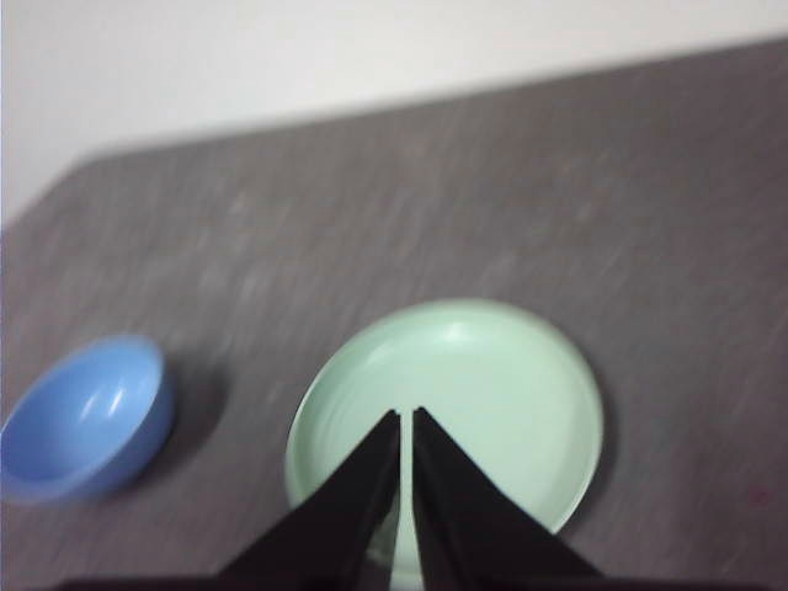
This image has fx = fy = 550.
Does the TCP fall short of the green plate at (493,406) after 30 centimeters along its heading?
Nope

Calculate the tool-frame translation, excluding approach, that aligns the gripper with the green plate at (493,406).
6.0 centimeters right and 13.5 centimeters down

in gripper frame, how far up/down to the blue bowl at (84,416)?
19.2 centimeters down

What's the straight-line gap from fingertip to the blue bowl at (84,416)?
About 43.9 centimeters

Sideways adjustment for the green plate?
6.0 centimeters right

